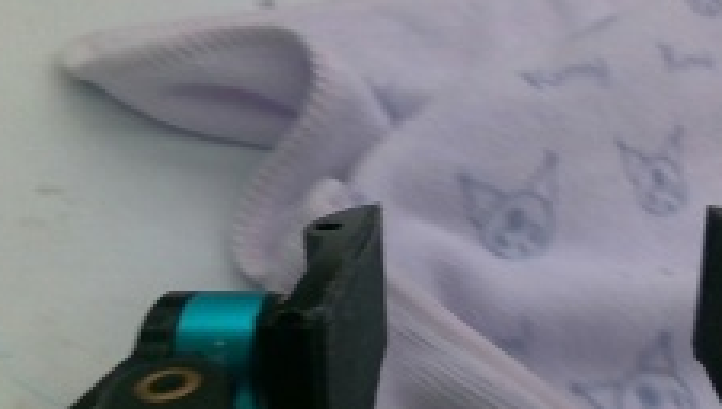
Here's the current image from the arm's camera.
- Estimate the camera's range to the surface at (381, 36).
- roughly 8.5 inches
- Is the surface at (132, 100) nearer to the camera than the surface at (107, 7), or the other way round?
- the surface at (132, 100)
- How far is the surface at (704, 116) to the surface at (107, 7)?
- roughly 7.0 inches
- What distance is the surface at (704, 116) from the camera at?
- roughly 7.9 inches
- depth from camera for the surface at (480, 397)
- roughly 4.2 inches
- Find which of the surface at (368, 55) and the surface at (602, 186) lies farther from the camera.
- the surface at (368, 55)
